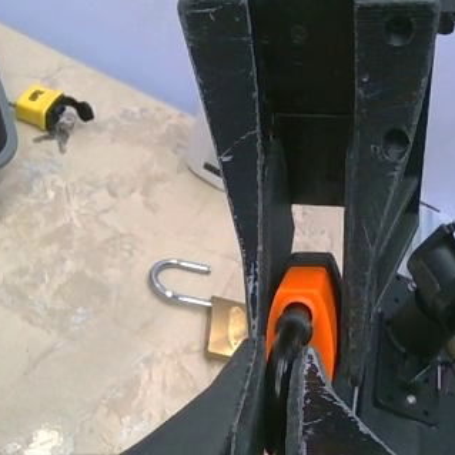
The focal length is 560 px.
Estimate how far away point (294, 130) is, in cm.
19.9
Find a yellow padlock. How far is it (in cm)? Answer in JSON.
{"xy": [40, 107], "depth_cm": 58.7}
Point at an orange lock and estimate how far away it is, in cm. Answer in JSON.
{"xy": [314, 308], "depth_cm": 15.9}
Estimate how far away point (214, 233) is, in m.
0.611
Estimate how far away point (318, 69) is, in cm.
17.8
